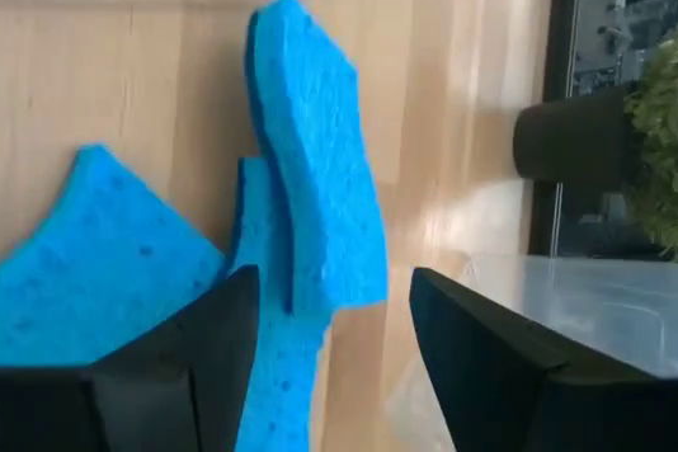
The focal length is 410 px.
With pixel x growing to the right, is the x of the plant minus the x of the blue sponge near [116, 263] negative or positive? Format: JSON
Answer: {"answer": "positive"}
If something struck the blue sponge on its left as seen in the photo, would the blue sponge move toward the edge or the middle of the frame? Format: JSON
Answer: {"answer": "the middle"}
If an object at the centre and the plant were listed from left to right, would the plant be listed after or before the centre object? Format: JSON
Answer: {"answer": "after"}
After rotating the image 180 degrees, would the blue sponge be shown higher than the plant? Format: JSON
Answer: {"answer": "yes"}
